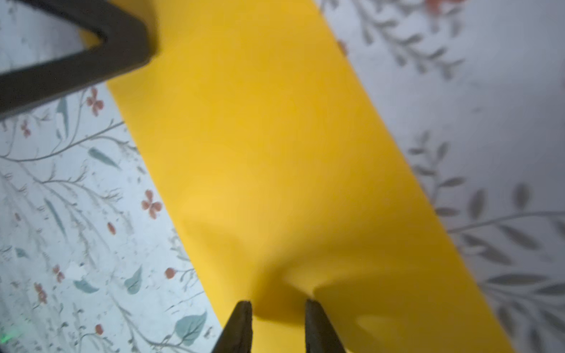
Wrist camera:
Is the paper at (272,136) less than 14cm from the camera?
Yep.
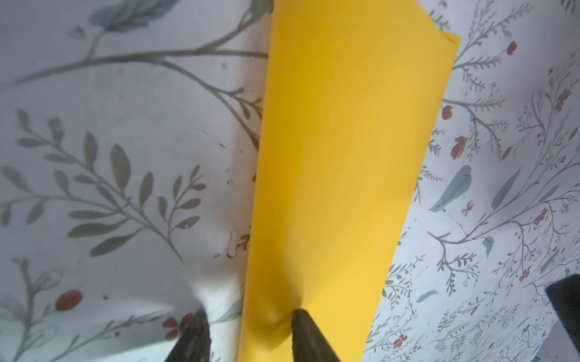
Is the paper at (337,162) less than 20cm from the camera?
Yep.
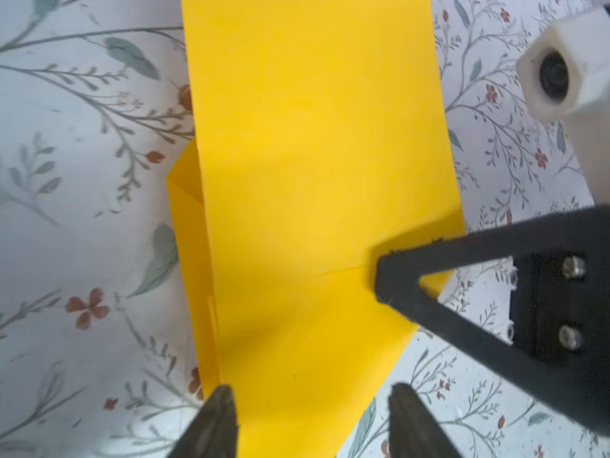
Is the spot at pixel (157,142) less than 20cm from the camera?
Yep.
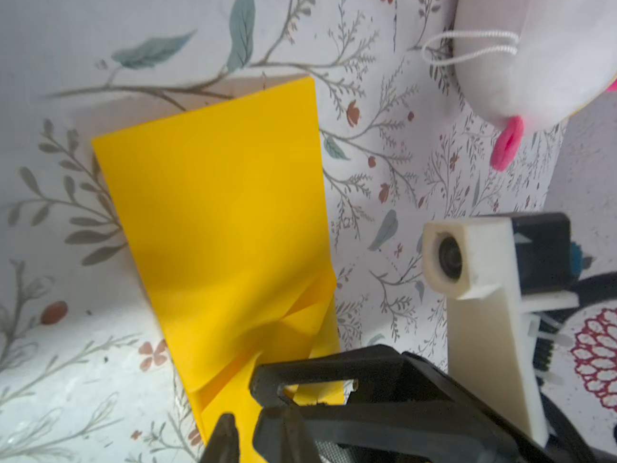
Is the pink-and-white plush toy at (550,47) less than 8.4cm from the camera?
Nope.
